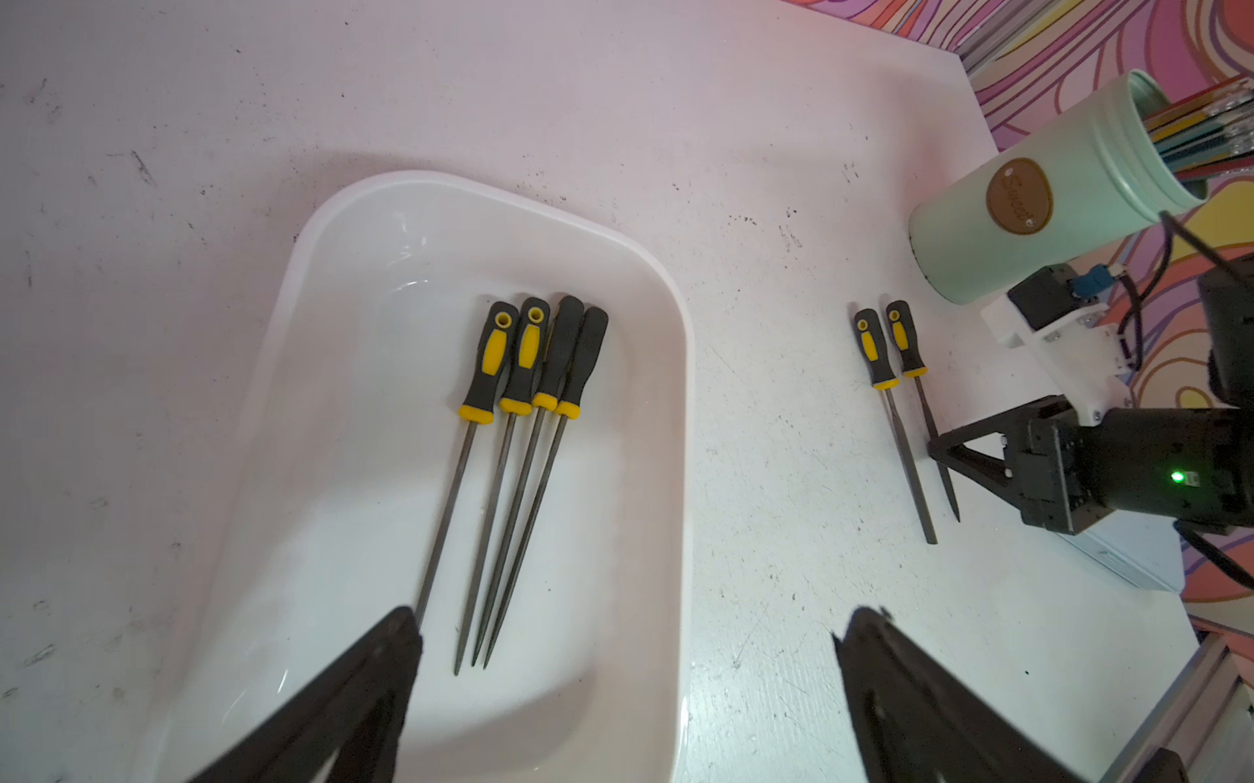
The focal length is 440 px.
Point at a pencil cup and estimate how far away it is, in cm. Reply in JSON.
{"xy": [1081, 183], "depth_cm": 31.8}
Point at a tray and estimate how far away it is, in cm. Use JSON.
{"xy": [420, 246], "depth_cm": 21.4}
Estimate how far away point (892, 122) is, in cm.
47.5
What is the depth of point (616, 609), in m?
0.231
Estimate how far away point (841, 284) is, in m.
0.373
